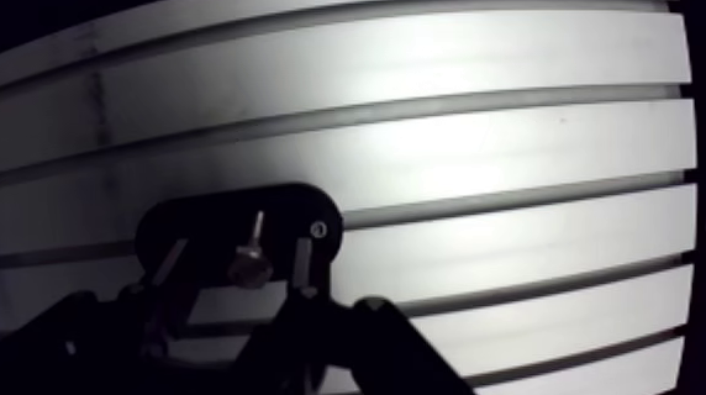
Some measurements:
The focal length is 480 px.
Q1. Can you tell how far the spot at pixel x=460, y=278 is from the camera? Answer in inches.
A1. ~9.2 inches

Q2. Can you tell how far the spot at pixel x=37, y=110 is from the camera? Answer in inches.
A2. ~8.5 inches

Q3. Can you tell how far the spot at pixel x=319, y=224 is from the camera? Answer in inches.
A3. ~8.6 inches

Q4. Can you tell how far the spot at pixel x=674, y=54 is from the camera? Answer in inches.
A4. ~8.5 inches

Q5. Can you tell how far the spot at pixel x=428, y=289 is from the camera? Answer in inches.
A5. ~9.2 inches

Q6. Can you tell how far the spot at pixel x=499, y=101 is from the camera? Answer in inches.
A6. ~8.9 inches

